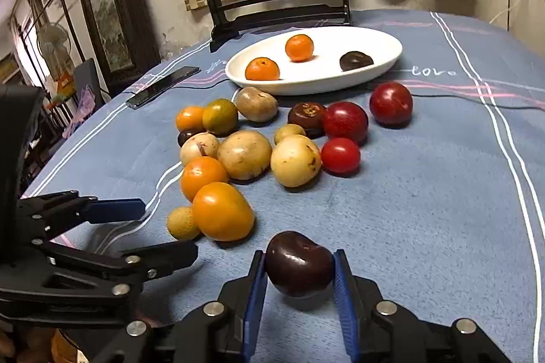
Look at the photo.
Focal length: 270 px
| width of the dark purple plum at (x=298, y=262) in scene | 0.030 m |
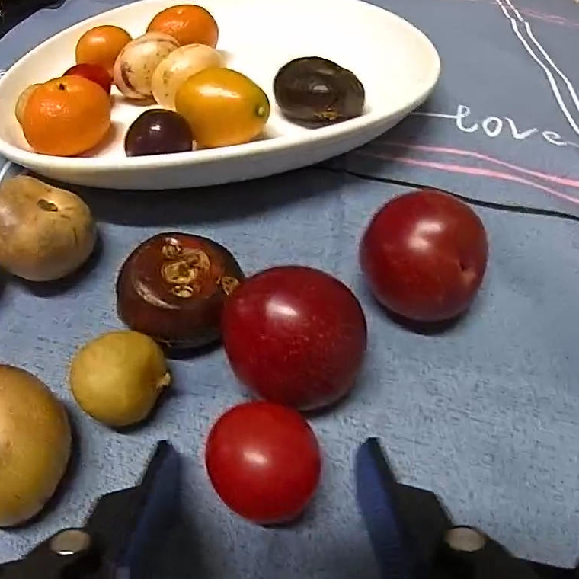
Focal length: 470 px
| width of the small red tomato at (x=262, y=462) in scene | 0.029 m |
